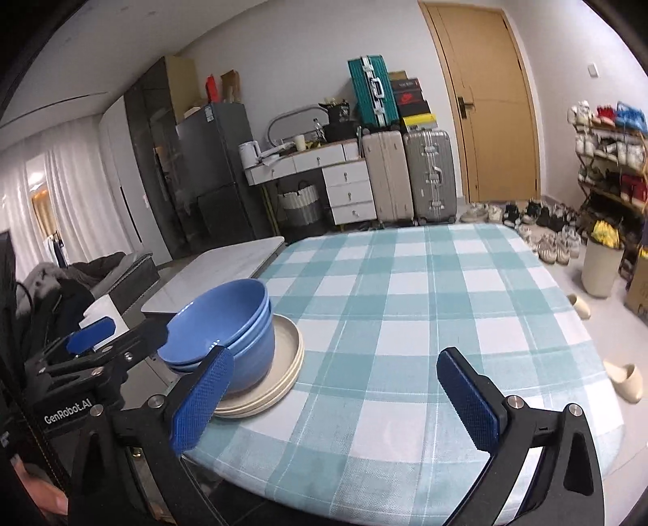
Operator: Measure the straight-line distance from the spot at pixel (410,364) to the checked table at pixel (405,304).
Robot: The distance is about 133 mm.
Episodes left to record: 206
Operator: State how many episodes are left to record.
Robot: There are 206 episodes left to record.
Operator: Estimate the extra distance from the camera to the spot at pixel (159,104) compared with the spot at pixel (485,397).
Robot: It's 1510 mm farther away.
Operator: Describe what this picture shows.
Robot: A gripper with blue-padded fingers is in front of a table with a checked cloth, stacked bowls and plates, in a room with suitcases, a dark fridge, a wooden door and many shoes.
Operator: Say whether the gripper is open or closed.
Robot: The gripper is open.
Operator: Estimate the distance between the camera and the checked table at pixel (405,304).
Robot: 410 mm from the camera.
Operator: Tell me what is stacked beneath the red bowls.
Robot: The bowls are blue; plates are beneath them.
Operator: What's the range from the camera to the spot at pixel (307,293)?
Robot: The camera is 506 mm from the spot at pixel (307,293).
